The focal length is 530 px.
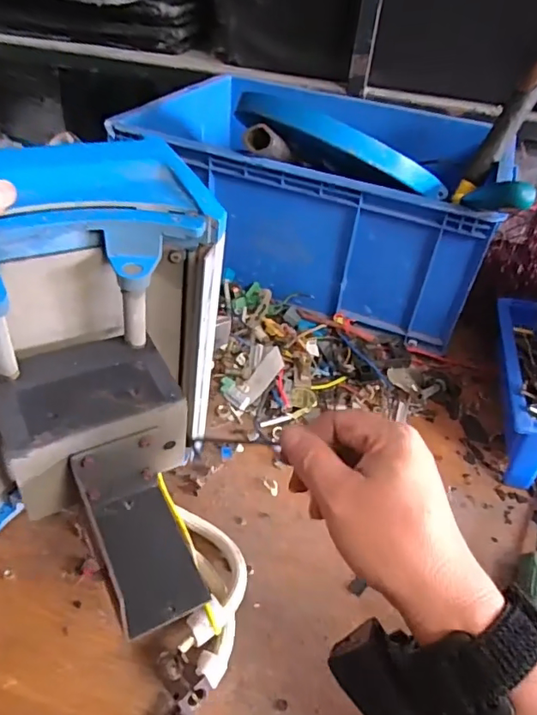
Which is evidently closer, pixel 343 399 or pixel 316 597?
pixel 316 597

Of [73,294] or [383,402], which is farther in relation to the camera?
[383,402]

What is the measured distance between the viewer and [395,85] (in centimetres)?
85.2

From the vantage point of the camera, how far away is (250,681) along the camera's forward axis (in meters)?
0.372

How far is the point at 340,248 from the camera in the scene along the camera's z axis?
62.8 cm

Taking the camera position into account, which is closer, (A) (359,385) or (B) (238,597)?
(B) (238,597)

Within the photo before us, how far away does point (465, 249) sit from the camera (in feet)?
1.836

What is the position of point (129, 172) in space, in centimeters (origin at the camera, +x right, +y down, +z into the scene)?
(-9.5, -12.7, 36.3)

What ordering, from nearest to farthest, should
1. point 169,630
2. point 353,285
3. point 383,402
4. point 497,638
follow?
1. point 497,638
2. point 169,630
3. point 383,402
4. point 353,285

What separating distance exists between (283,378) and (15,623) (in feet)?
1.067

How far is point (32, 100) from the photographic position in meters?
1.433

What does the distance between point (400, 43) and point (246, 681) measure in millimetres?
870

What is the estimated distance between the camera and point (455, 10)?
78.2 cm

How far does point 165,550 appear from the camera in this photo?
1.139 ft

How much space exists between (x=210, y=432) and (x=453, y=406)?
268 mm

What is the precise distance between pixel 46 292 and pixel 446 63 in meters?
0.767

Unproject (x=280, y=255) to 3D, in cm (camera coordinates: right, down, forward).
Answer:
(1.6, -12.8, 66.2)

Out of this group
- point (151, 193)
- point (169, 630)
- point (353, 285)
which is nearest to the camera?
point (151, 193)

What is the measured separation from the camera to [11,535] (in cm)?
43.8

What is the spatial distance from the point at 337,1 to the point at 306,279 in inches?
17.98

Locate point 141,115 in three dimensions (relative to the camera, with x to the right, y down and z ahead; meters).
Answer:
(-0.160, -0.306, 0.668)

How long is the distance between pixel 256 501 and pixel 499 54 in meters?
0.765

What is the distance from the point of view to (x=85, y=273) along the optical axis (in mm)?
347
